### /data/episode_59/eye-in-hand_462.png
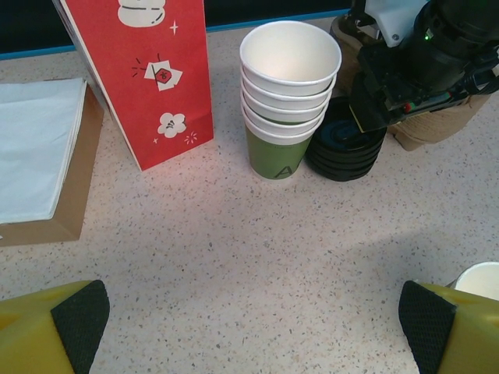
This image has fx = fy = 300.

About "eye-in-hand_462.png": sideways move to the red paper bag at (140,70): left: 11.0 cm
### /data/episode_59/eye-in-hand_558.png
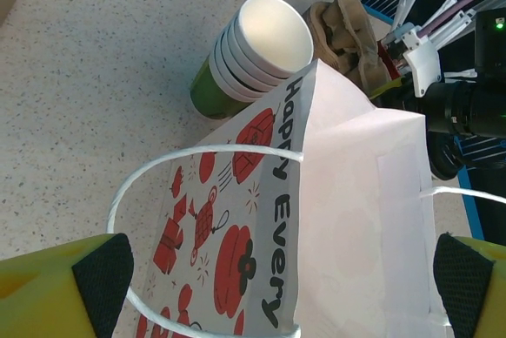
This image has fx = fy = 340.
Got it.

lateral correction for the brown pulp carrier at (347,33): right
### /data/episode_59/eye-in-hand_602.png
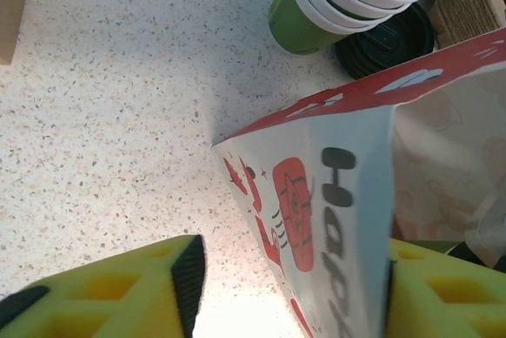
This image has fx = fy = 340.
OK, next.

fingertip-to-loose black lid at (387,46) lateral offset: right: 10.4 cm
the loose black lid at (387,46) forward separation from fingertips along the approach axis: 27.7 cm
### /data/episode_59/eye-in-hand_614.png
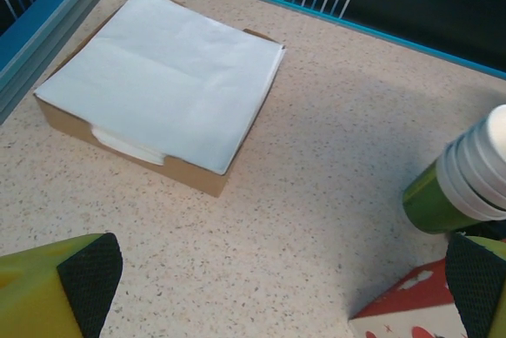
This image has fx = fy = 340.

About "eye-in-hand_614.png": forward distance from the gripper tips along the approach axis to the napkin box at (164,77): 29.0 cm
